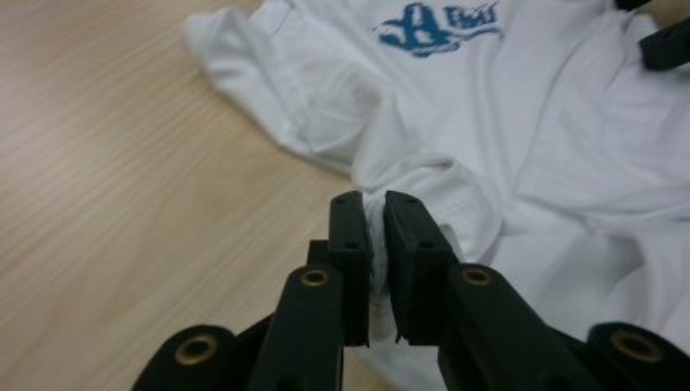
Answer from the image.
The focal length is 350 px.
front-most of point x=555, y=56, the white cloth near x=529, y=123: The white cloth near x=529, y=123
distance camera to point x=142, y=227: 6.2 inches
depth to point x=663, y=173: 6.4 inches
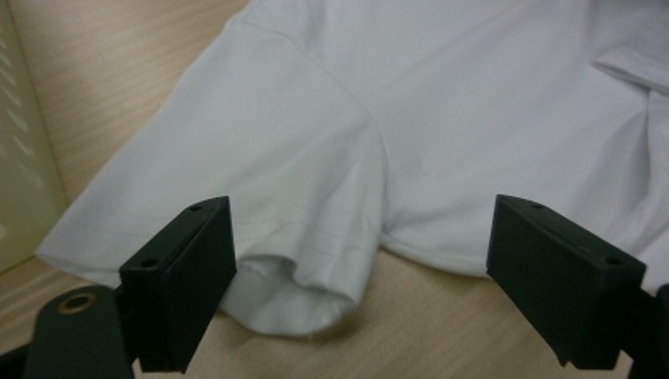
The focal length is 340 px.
front-most of point x=464, y=251, point x=611, y=327: Point x=611, y=327
distance camera to the sleeve hem near x=305, y=273: 4.6 inches
depth to point x=281, y=213: 5.2 inches
